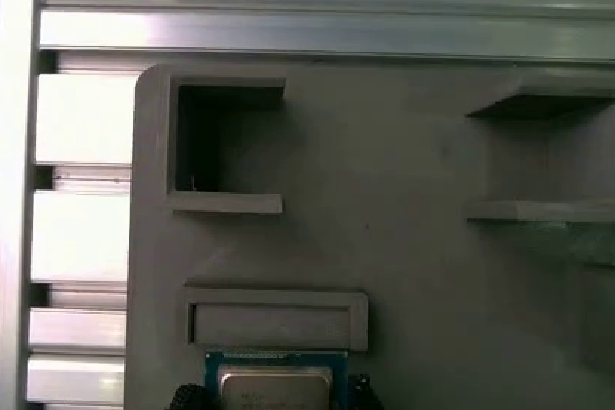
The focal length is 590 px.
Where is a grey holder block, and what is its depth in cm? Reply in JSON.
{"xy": [562, 133], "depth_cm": 17.8}
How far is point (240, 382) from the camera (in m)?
0.146
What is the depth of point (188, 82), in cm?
15.8
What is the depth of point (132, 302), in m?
0.191
